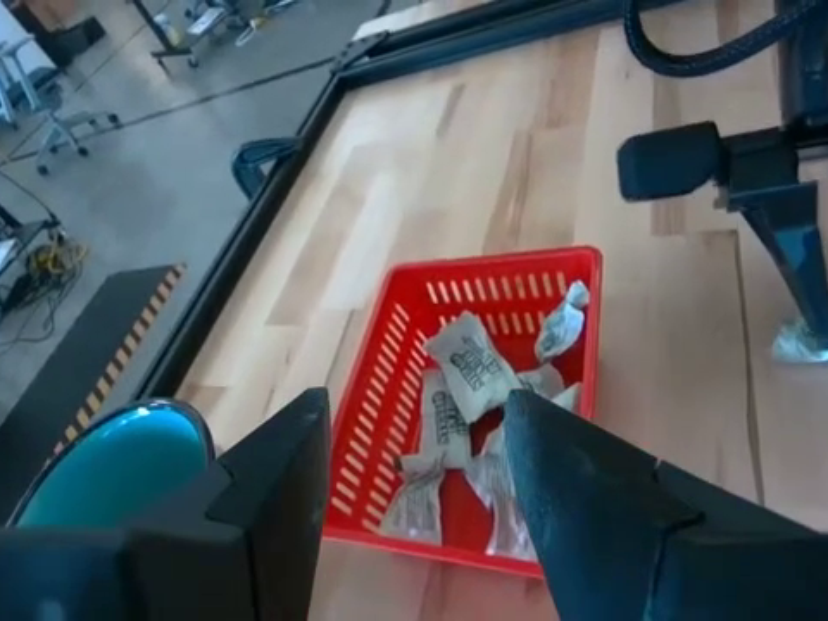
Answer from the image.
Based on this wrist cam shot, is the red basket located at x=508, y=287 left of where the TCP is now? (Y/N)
N
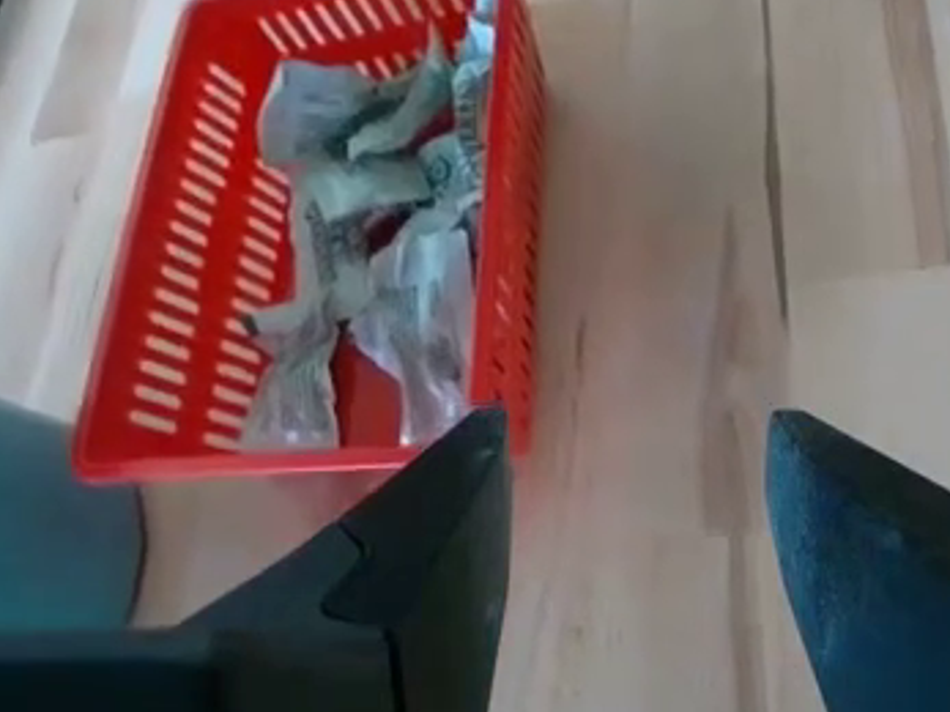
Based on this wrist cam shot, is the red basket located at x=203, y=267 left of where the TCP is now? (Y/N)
Y
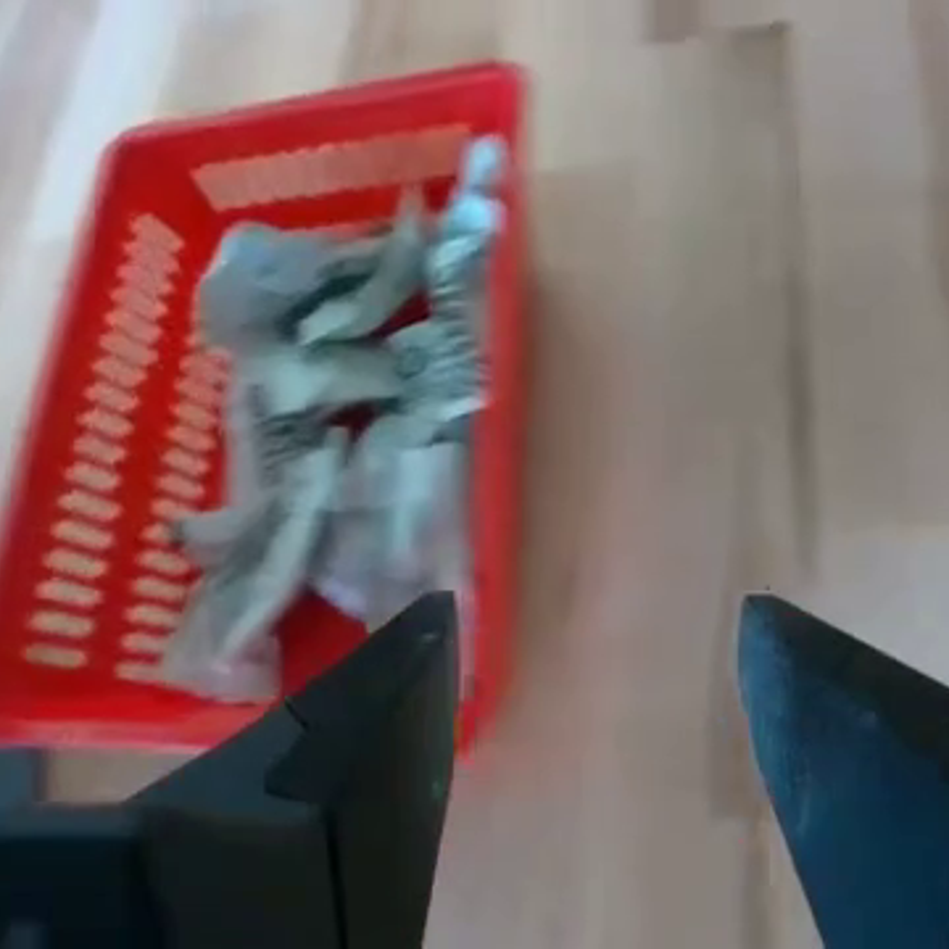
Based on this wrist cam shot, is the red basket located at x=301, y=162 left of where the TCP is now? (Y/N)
Y
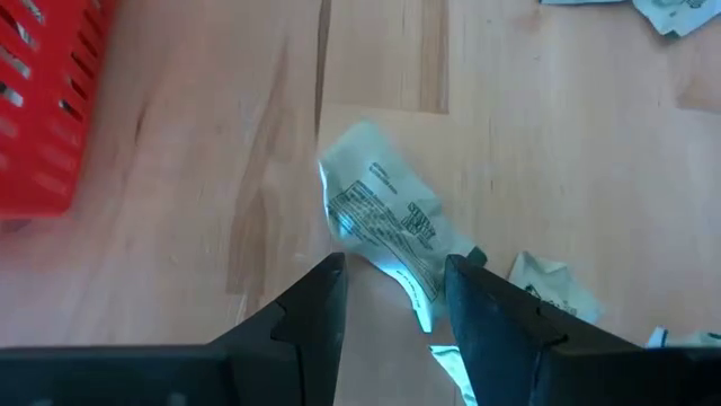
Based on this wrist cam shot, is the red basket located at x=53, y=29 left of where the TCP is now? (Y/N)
Y
